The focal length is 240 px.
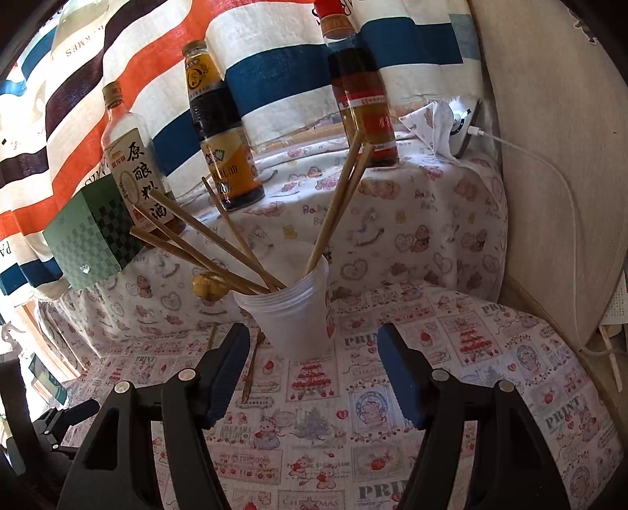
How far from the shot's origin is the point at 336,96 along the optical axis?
9.76 inches

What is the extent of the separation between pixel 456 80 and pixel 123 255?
52.1 cm

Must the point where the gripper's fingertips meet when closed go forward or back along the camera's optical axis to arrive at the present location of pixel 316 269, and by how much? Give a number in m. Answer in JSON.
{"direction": "forward", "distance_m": 0.080}

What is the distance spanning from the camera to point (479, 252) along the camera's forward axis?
0.986 ft

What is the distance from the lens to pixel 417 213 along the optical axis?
10.63 inches

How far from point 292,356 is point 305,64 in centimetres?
33.8

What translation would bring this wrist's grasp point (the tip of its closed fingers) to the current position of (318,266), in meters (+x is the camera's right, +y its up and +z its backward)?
(0.003, 0.035, -0.084)

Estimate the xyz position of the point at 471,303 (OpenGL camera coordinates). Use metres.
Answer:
(0.196, -0.048, -0.253)

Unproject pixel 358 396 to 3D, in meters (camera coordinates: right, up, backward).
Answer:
(0.041, -0.122, -0.197)

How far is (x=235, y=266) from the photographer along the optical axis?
0.956 ft

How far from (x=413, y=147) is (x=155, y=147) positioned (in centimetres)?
38.5

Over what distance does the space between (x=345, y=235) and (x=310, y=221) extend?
0.146 feet

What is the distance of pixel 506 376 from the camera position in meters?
0.156

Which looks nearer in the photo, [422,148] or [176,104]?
[176,104]

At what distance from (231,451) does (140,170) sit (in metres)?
0.335

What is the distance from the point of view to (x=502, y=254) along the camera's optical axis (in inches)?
10.48

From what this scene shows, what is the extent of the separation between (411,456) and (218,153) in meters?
0.357

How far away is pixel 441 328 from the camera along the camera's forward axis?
0.765 ft

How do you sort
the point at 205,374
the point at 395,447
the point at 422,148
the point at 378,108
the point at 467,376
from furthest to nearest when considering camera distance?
1. the point at 422,148
2. the point at 378,108
3. the point at 467,376
4. the point at 395,447
5. the point at 205,374

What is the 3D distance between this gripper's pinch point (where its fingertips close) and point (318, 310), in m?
0.096

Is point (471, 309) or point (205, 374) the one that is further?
point (471, 309)

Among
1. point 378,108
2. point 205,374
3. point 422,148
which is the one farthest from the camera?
point 422,148

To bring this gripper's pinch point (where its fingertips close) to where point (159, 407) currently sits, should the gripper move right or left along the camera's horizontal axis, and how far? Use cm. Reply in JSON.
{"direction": "left", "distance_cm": 5.4}

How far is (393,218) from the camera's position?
0.271 meters

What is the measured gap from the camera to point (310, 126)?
0.810 ft

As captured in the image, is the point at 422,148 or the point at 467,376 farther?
the point at 422,148

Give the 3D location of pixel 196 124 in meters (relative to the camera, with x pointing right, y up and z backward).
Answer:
(-0.145, 0.173, -0.234)
